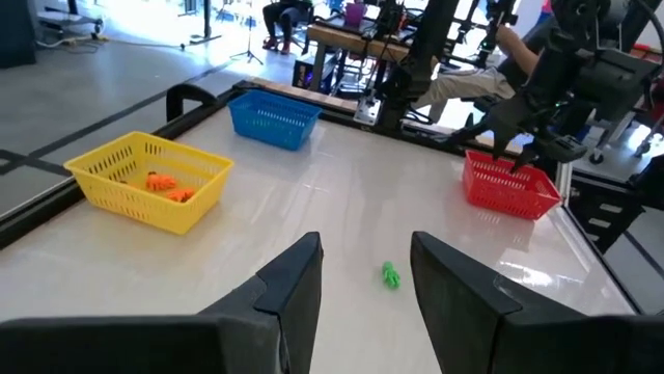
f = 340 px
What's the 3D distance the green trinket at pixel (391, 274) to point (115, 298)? Estimated: 29.5 cm.
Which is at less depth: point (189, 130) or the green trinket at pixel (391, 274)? The green trinket at pixel (391, 274), I think.
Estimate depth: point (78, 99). Its depth is about 239.7 cm.
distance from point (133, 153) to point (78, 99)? Just about 255.8 cm.
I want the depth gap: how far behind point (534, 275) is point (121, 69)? 256.4 cm more distance.
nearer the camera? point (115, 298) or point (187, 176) That's point (115, 298).
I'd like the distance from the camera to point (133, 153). Depth: 46.9 cm.
